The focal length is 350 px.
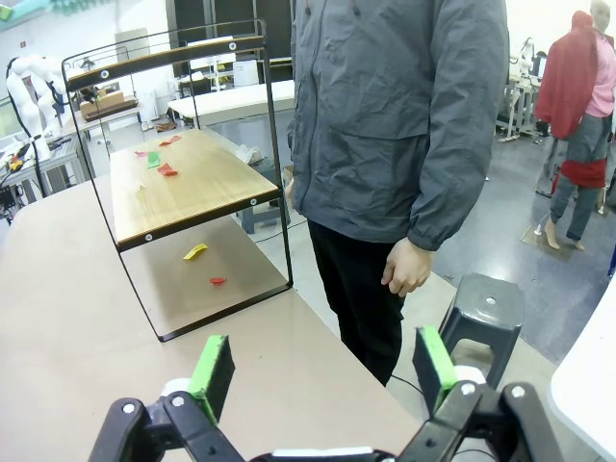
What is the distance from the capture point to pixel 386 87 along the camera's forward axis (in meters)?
0.500

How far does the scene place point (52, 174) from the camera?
2085mm

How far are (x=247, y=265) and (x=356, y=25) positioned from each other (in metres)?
0.430

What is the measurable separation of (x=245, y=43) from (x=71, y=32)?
6.226 m

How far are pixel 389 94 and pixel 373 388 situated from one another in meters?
0.425

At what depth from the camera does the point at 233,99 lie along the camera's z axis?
1870mm

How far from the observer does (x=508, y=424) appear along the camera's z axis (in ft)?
0.265

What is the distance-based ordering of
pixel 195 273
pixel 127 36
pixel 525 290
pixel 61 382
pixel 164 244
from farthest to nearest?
pixel 127 36
pixel 525 290
pixel 164 244
pixel 195 273
pixel 61 382

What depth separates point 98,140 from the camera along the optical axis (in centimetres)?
354.5

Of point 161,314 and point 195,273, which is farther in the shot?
point 195,273

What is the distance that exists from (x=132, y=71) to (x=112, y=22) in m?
6.313

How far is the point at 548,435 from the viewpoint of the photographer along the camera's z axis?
0.222ft

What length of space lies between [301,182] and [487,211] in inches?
80.43

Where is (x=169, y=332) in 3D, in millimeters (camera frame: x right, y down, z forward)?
(-191, 127, 442)

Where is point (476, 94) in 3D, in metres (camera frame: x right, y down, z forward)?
(0.233, -0.202, 0.411)

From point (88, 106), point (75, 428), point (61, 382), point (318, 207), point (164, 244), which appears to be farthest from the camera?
point (88, 106)

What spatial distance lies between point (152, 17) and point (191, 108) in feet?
16.116

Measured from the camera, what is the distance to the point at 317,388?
36.7 cm

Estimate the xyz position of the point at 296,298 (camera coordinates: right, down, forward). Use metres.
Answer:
(-0.016, 0.084, 0.494)

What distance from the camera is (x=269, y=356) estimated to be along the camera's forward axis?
0.409m

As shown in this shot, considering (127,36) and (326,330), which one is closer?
(326,330)

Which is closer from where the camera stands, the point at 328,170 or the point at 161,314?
the point at 161,314

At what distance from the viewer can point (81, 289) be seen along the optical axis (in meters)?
0.522
